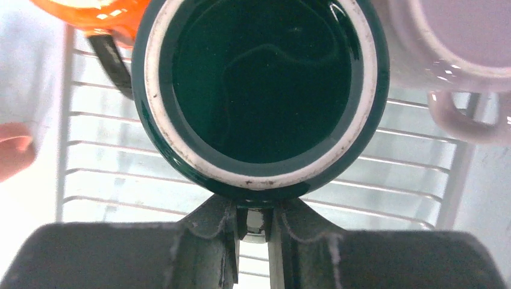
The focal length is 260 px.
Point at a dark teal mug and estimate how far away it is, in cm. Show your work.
Position in the image: (260, 72)
Endpoints: (135, 100), (385, 100)
Span in the image = 385 − 135 = 250 px
Actual span ≈ 8.4 cm
Depth = focal length × actual span / span in the image = 260 × 8.4 / 250 = 8.7 cm
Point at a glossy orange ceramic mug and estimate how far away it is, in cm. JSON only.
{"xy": [107, 18], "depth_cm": 12.1}
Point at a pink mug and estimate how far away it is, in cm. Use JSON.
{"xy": [16, 149], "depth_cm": 23.1}
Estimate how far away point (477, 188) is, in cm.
25.5
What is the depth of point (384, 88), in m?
0.087
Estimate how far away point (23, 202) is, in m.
0.266
